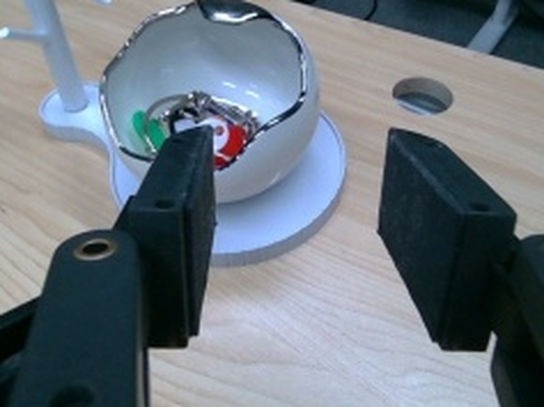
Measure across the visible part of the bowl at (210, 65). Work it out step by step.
Real size ≈ 13.8 cm
Opposite edges: (111, 62), (314, 128)
Size in the image = √((314 - 111)² + (128 - 62)²) = 213 px
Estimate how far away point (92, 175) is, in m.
0.373
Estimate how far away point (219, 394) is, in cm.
26.0
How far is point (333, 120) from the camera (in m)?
0.403
